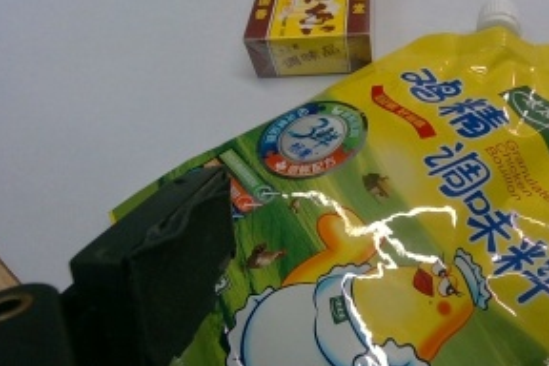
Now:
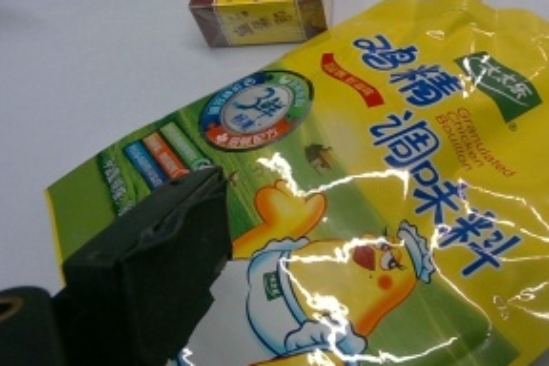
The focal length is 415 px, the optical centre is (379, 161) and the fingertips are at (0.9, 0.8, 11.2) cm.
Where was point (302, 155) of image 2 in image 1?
[360, 183]
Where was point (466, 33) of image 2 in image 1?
[506, 68]
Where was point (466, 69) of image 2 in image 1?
[510, 103]
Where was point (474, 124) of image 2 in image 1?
[521, 155]
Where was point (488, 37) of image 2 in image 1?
[530, 71]
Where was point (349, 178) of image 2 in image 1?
[407, 206]
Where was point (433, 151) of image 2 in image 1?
[484, 181]
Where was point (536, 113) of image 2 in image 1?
out of view
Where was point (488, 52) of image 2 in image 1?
[530, 86]
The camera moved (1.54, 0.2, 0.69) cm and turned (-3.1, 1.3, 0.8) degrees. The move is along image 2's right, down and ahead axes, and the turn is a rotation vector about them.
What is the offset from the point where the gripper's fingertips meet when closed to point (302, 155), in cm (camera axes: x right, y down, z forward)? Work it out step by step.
In image 1: (360, 183)
Lens distortion: small
With the camera's turn undone = (360, 183) rotated by (3.1, -1.3, -0.8) degrees = (351, 161)
Parallax in x = 351 − 302 = 49 px
Pixels from centre = 351 − 379 = -28 px
Depth = (focal length × move right − pixels from centre × move ahead) ÷ parallax = (415 × 1.54 − (-28) × 0.69) ÷ 49 = (639.1 − (-19.32)) ÷ 49 = 658.42 ÷ 49 = 13.4 cm
Right of the camera = (x − centre x) × depth ÷ focal length = (302 − 379) × 13.4 ÷ 415 = -2.5 cm
Down from the camera = (y − centre y) × depth ÷ focal length = (155 − 161) × 13.4 ÷ 415 = -0.2 cm
Offset = (right, down, depth) − fingertips = (-2.5, -0.2, 13.4) − (0.9, 0.8, 11.2) = (-3.4, -1.0, 2.2) cm
Would closing now pinch that exact spot? no
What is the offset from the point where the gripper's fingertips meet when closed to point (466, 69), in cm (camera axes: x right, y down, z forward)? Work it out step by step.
In image 1: (510, 103)
Lens distortion: small
With the camera's turn undone = (510, 103) rotated by (3.1, -1.3, -0.8) degrees = (500, 79)
Parallax in x = 500 − 466 = 34 px
Pixels from centre = 500 − 379 = 121 px
Depth = (focal length × move right − pixels from centre × move ahead) ÷ parallax = (415 × 1.54 − 121 × 0.69) ÷ 34 = (639.1 − 83.49) ÷ 34 = 555.61 ÷ 34 = 16.3 cm
Right of the camera = (x − centre x) × depth ÷ focal length = (466 − 379) × 16.3 ÷ 415 = 3.4 cm
Down from the camera = (y − centre y) × depth ÷ focal length = (69 − 161) × 16.3 ÷ 415 = -3.6 cm
Offset = (right, down, depth) − fingertips = (3.4, -3.6, 16.3) − (0.9, 0.8, 11.2) = (2.5, -4.4, 5.1) cm
Would closing now pinch that exact spot? no
